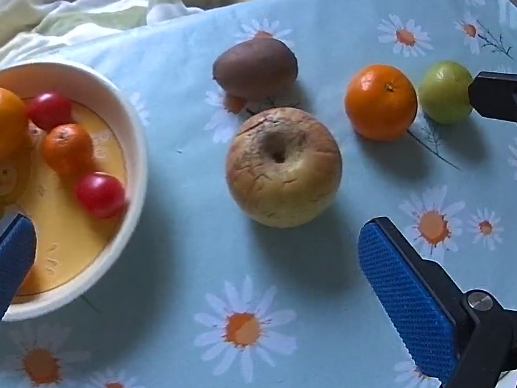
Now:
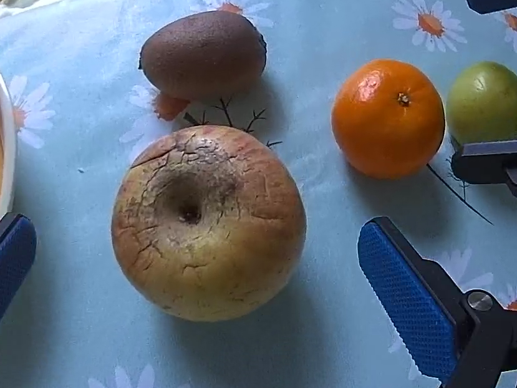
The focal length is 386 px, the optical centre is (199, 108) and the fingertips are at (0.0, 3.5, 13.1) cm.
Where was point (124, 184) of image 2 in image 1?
[234, 145]
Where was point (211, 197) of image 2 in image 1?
[292, 144]
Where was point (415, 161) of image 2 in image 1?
[401, 125]
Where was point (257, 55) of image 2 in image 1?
[293, 66]
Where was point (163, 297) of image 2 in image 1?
[270, 206]
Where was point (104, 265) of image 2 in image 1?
[209, 210]
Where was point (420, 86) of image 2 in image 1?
[399, 78]
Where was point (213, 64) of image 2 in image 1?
[268, 73]
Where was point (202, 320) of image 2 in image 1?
[289, 225]
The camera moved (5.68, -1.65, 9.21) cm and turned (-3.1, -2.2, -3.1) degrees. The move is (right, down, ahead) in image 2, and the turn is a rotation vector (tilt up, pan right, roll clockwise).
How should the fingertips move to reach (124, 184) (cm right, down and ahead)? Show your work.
Same point in image 1: (234, 145)
Lens distortion: small
With the camera's turn undone = (234, 145) rotated by (3.1, 2.2, 3.1) degrees = (247, 126)
Shift in x = 247 − 124 = 123 px
Pixels from centre = 247 − 199 = 48 px
Depth = (focal length × move right − pixels from centre × move ahead) ÷ shift = (386 × 5.68 − 48 × 9.21) ÷ 123 = (2192.48 − 442.08) ÷ 123 = 1750.4 ÷ 123 = 14.2 cm
Right of the camera = (x − centre x) × depth ÷ focal length = (124 − 199) × 14.2 ÷ 386 = -2.8 cm
Down from the camera = (y − centre y) × depth ÷ focal length = (184 − 108) × 14.2 ÷ 386 = 2.8 cm
Offset = (right, down, depth) − fingertips = (-2.8, 2.8, 14.2) − (0.0, 3.5, 13.1) = (-2.8, -0.7, 1.1) cm
Would the fingertips close on that exact spot? maybe
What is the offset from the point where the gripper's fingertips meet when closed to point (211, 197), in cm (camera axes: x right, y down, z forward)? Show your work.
Same point in image 1: (292, 144)
Lens distortion: small
With the camera's turn undone = (292, 144) rotated by (3.1, 2.2, 3.1) degrees = (306, 129)
Shift in x = 306 − 211 = 95 px
Pixels from centre = 306 − 199 = 107 px
Depth = (focal length × move right − pixels from centre × move ahead) ÷ shift = (386 × 5.68 − 107 × 9.21) ÷ 95 = (2192.48 − 985.47) ÷ 95 = 1207.01 ÷ 95 = 12.7 cm
Right of the camera = (x − centre x) × depth ÷ focal length = (211 − 199) × 12.7 ÷ 386 = 0.4 cm
Down from the camera = (y − centre y) × depth ÷ focal length = (197 − 108) × 12.7 ÷ 386 = 2.9 cm
Offset = (right, down, depth) − fingertips = (0.4, 2.9, 12.7) − (0.0, 3.5, 13.1) = (0.4, -0.6, -0.4) cm
Would the fingertips close on that exact spot? yes
